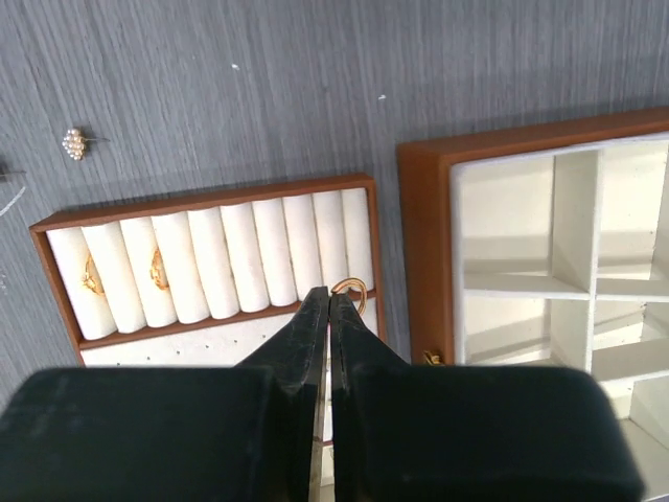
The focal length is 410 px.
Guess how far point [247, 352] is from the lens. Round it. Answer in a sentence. Point [247, 352] is at a depth of 8 inches.
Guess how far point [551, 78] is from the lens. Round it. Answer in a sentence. Point [551, 78] is at a depth of 9 inches.
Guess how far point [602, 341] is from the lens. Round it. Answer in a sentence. Point [602, 341] is at a depth of 11 inches.
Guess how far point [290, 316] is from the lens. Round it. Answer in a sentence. Point [290, 316] is at a depth of 8 inches.
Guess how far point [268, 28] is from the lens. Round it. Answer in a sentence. Point [268, 28] is at a depth of 7 inches.
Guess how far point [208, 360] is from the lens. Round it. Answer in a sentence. Point [208, 360] is at a depth of 8 inches.
